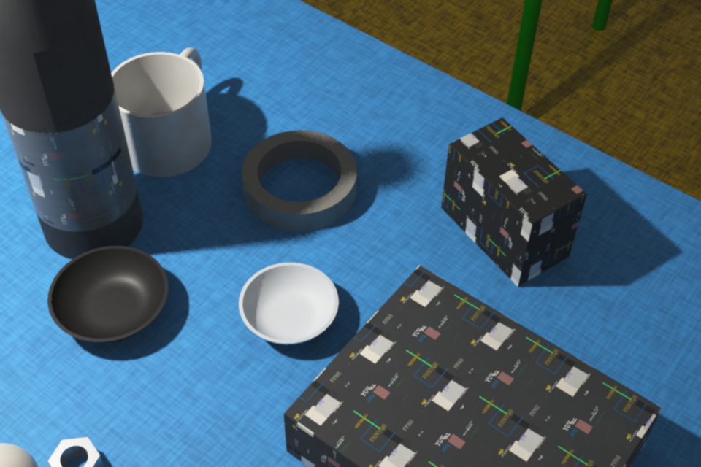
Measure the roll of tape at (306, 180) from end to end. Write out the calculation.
True size ~ 10.1 cm
Endpoints: (242, 180), (355, 180)
Apparent size = 355 - 242 = 113 px
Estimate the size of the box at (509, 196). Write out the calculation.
True size ~ 14.2 cm
Endpoints: (455, 140), (568, 257)
Apparent size = sqrt((568 - 455)**2 + (257 - 140)**2) = 163 px
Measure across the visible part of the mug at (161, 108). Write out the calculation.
True size ~ 11.5 cm
Endpoints: (154, 53), (170, 176)
Apparent size = sqrt((170 - 154)**2 + (176 - 53)**2) = 124 px
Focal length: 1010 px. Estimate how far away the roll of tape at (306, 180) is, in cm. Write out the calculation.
Distance from the camera = focal length * true size / apparent size = 1010 * 10.1 / 113 = 90.3 cm
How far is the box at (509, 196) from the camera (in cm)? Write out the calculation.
Distance from the camera = focal length * true size / apparent size = 1010 * 14.2 / 163 = 88.0 cm
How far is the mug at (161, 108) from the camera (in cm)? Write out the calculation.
Distance from the camera = focal length * true size / apparent size = 1010 * 11.5 / 124 = 93.7 cm
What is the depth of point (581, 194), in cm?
82.2
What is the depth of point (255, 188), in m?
0.902
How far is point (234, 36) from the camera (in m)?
1.073
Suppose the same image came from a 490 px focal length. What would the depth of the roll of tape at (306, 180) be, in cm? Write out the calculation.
Distance from the camera = focal length * true size / apparent size = 490 * 10.1 / 113 = 43.8 cm
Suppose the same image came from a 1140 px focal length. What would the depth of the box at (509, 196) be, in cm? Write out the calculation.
Distance from the camera = focal length * true size / apparent size = 1140 * 14.2 / 163 = 99.3 cm
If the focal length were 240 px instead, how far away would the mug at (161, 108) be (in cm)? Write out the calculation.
Distance from the camera = focal length * true size / apparent size = 240 * 11.5 / 124 = 22.3 cm
